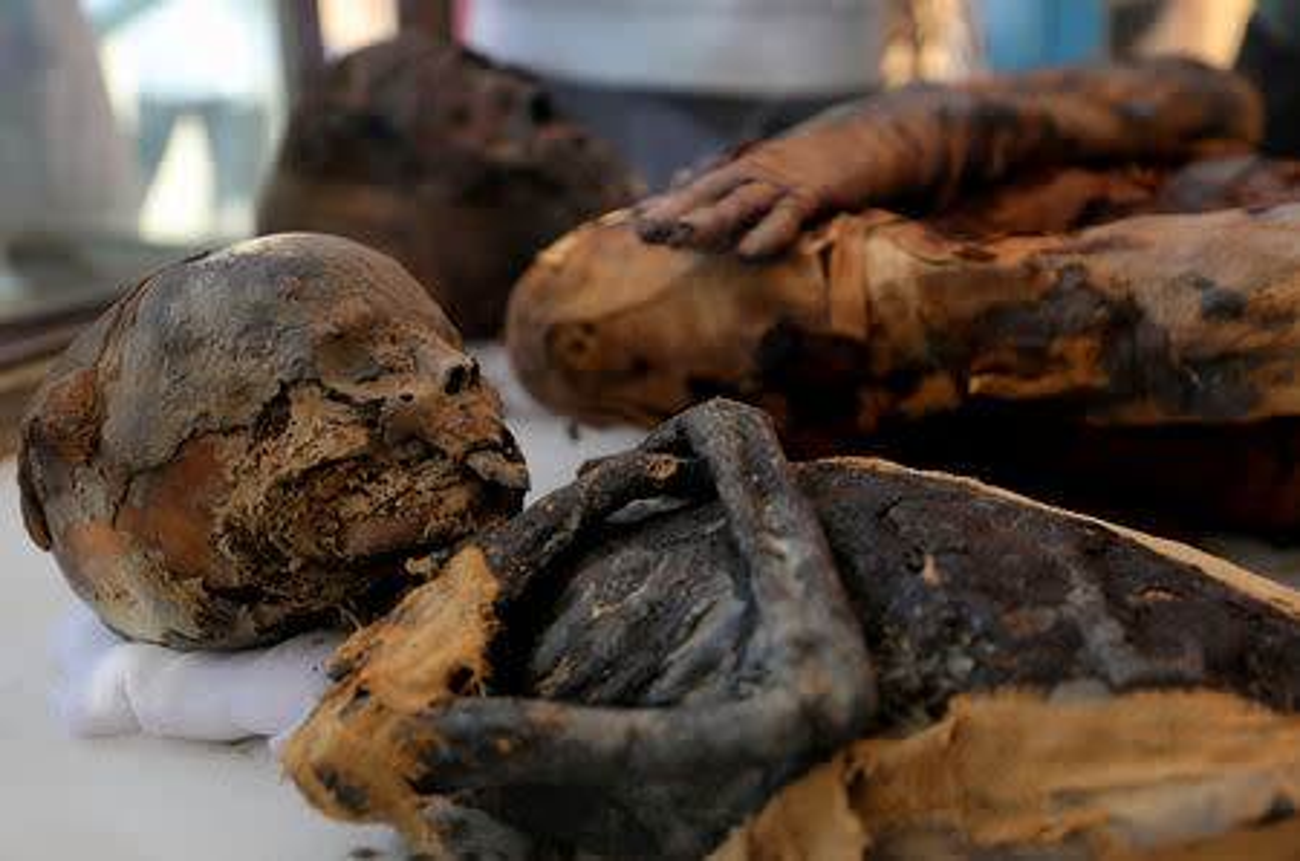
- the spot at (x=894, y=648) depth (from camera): 59.3 cm
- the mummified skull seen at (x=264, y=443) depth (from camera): 67.5 cm
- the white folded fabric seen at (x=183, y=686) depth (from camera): 70.0 cm
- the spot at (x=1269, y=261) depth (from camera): 73.8 cm
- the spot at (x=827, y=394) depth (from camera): 82.9 cm
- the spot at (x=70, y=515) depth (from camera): 69.3 cm
